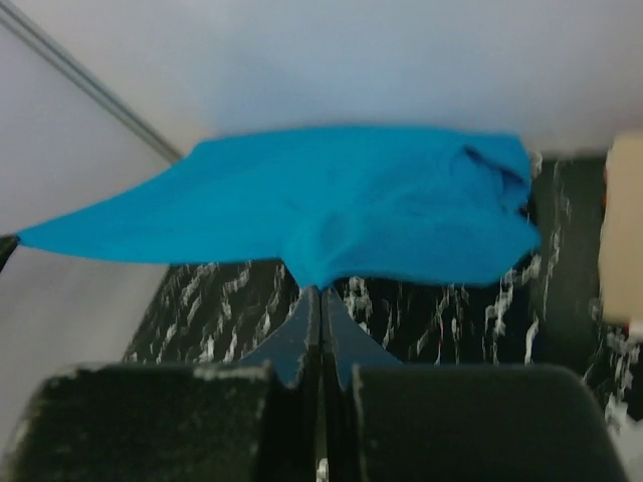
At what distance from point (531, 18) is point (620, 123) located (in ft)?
0.646

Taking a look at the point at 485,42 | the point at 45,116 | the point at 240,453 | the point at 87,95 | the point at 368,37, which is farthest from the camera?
the point at 87,95

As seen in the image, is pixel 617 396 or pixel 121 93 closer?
pixel 617 396

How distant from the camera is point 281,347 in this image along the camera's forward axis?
89 mm

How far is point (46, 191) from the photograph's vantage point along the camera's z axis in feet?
2.450

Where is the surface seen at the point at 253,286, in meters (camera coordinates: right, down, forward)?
(-0.135, 0.078, 0.740)

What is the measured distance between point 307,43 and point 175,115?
0.399 meters

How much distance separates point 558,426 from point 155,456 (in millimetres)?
32

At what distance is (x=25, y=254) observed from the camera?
726 mm

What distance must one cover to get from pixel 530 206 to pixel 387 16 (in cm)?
32.0

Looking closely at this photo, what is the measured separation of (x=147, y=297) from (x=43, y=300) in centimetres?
19.5

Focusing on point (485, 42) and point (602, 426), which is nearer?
point (602, 426)

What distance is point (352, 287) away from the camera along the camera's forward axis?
2.076 feet

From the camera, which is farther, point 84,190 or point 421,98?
point 84,190

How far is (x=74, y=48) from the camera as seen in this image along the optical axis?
2.325ft

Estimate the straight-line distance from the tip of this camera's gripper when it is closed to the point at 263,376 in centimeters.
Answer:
11.2

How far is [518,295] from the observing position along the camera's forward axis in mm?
502

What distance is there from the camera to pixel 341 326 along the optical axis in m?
0.104

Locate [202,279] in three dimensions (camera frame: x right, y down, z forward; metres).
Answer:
(-0.257, 0.072, 0.821)

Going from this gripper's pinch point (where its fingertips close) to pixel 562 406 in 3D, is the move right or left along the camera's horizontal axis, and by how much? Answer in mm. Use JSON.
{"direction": "right", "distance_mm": 21}

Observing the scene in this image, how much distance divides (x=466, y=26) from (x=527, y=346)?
1.252ft

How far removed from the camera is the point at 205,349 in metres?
0.722

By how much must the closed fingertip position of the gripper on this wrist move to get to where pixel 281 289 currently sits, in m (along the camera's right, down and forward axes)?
(-0.076, 0.060, 0.554)

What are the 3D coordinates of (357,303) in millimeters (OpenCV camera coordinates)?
(49, 91, 614)

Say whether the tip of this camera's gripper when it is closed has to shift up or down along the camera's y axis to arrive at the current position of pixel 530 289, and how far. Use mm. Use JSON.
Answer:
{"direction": "down", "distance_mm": 37}

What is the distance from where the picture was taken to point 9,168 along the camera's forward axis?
697mm

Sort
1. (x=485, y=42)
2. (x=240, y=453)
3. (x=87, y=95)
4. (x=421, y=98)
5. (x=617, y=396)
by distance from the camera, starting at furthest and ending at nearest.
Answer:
(x=87, y=95) → (x=421, y=98) → (x=485, y=42) → (x=617, y=396) → (x=240, y=453)
